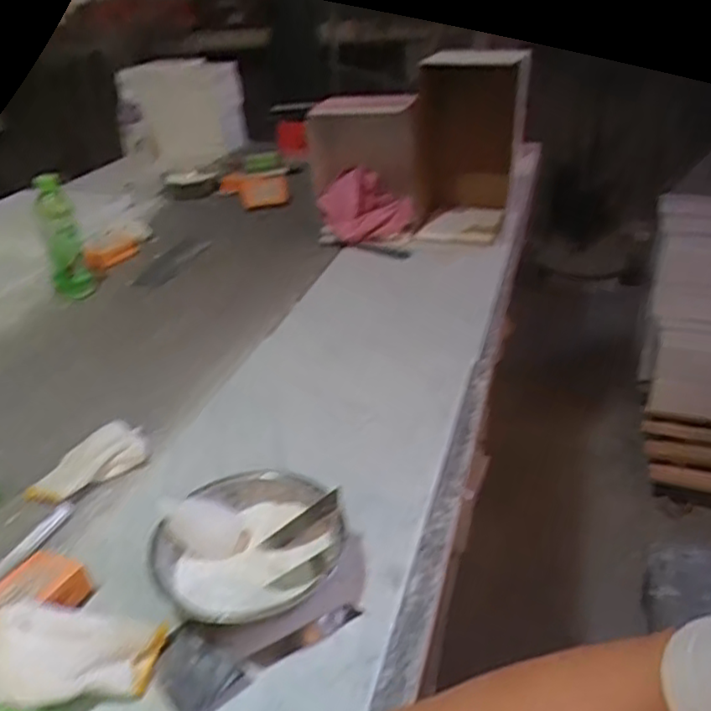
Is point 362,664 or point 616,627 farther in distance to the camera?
point 616,627

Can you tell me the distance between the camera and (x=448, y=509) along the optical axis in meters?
0.666

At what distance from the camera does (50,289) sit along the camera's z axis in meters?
1.136

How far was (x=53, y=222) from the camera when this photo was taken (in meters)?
1.069

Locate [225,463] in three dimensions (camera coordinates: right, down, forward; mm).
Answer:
(-144, 119, 734)

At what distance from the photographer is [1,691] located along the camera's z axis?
468mm

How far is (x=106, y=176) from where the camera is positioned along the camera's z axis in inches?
78.47

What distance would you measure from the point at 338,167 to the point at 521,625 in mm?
1561

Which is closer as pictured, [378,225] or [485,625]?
[378,225]

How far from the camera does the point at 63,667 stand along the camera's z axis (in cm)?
48.2

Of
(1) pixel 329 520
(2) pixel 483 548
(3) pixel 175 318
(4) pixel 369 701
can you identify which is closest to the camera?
(4) pixel 369 701

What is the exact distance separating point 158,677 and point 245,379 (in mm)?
467

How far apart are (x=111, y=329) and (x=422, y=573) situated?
2.184 ft

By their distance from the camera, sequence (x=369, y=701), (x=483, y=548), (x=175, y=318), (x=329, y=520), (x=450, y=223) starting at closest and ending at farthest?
(x=369, y=701) < (x=329, y=520) < (x=175, y=318) < (x=450, y=223) < (x=483, y=548)

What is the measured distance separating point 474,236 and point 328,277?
29.6 centimetres

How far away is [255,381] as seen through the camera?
910 millimetres

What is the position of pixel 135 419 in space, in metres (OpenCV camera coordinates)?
(-0.274, 0.080, 0.824)

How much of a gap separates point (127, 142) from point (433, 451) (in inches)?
61.50

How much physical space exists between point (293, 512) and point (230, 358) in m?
0.401

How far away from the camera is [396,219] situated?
1.225 metres

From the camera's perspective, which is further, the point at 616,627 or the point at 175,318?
the point at 616,627

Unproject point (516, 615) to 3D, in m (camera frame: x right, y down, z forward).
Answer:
(0.506, 0.821, 2.090)

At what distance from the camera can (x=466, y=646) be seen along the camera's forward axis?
6.945 feet
